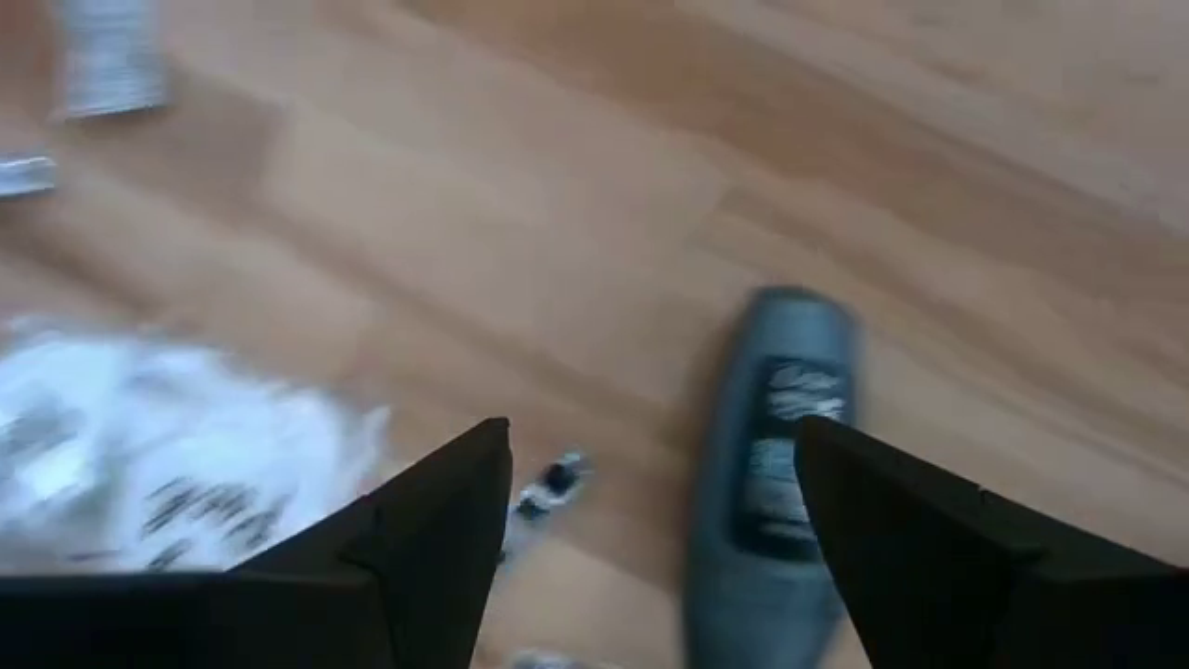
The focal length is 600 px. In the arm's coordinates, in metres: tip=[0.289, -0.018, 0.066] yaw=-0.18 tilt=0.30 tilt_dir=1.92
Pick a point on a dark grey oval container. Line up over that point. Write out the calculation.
Dark grey oval container: at (777, 463)
Where the gripper would land: (680, 367)
Offset right in the image ≈ 0.028 m
Offset up in the image ≈ -0.025 m
Image right, in the arm's axes = (cos(yaw), sin(yaw)) = (cos(-0.18), sin(-0.18)) = (0.984, -0.179)
Image up, in the arm's axes = (-sin(yaw), cos(yaw)) = (0.179, 0.984)
Move = offset right × image right + offset up × image up = 0.028 × (0.984, -0.179) + (-0.025) × (0.179, 0.984) = (0.023, -0.030) m
Goal = tip + move = (0.289, -0.018) + (0.023, -0.030) = (0.312, -0.048) m
Distance to move = √(0.023² + (-0.030)²) = 0.038 m
Lined up before the move (within 0.02 m)? 0.038 ≥ 0.02, so no
